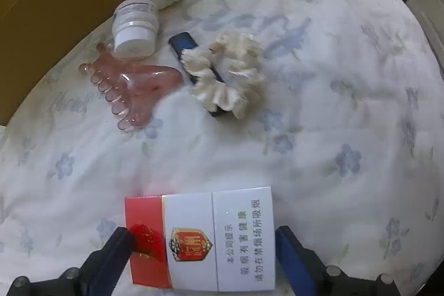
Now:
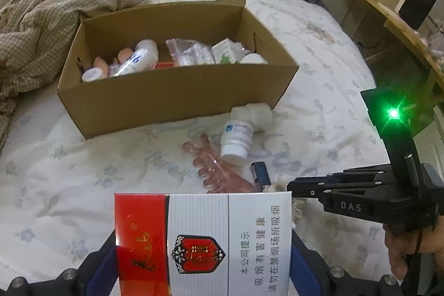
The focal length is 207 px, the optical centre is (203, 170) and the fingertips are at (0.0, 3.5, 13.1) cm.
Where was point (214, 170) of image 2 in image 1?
[114, 76]
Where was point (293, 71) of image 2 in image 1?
out of view
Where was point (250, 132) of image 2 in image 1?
[148, 7]
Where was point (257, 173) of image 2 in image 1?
[178, 48]
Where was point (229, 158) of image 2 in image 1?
[129, 50]
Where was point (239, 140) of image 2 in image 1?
[133, 20]
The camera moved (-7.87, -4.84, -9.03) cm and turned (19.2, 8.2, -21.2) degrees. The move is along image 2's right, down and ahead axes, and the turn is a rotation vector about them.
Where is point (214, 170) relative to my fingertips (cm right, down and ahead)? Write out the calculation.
Same point in image 1: (114, 76)
Lens distortion: significant, but it mostly cancels in the depth
Without the rotation = (114, 76) rotated by (-19.2, -8.2, 21.2) degrees = (116, 118)
Disparity in x = 116 − 214 = -98 px
Pixels from centre = 116 − 203 = -87 px
Depth = (focal length × move right − pixels from centre × move ahead) ÷ disparity = (207 × (-7.87) − (-87) × (-9.03)) ÷ (-98) = (-1629.09 − 785.61) ÷ (-98) = -2414.7 ÷ (-98) = 24.6 cm
Right of the camera = (x − centre x) × depth ÷ focal length = (214 − 203) × 24.6 ÷ 207 = 1.3 cm
Down from the camera = (y − centre y) × depth ÷ focal length = (170 − 170) × 24.6 ÷ 207 = 0.0 cm
Offset = (right, down, depth) − fingertips = (1.3, 0.0, 24.6) − (0.0, 3.5, 13.1) = (1.3, -3.5, 11.5) cm
Is that point where the fingertips would close? no
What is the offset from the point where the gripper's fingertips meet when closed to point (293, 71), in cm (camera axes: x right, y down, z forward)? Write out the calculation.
Same point in image 1: out of view, so can't triangulate
Estimated depth ≈ 22.3 cm
Right of the camera ≈ 11.5 cm
Down from the camera ≈ -12.6 cm
Offset = (right, down, depth) − fingertips = (11.5, -12.6, 22.3) − (0.0, 3.5, 13.1) = (11.5, -16.1, 9.2) cm
Is that point where the fingertips would close? no
